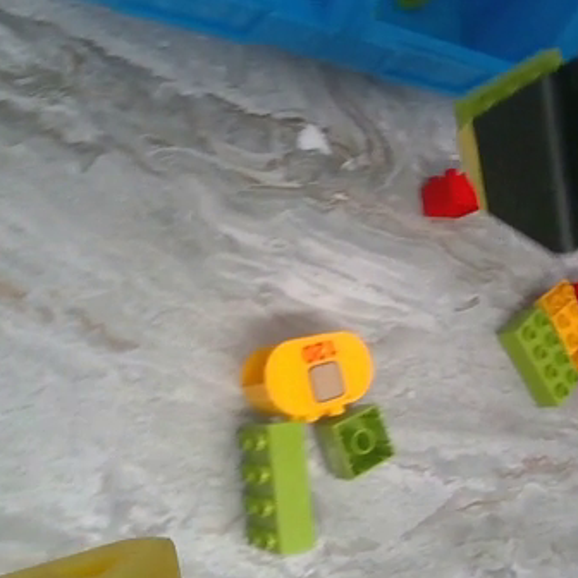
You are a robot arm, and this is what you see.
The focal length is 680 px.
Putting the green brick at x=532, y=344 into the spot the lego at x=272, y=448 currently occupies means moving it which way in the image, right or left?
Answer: left
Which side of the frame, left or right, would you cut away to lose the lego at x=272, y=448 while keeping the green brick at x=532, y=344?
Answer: left
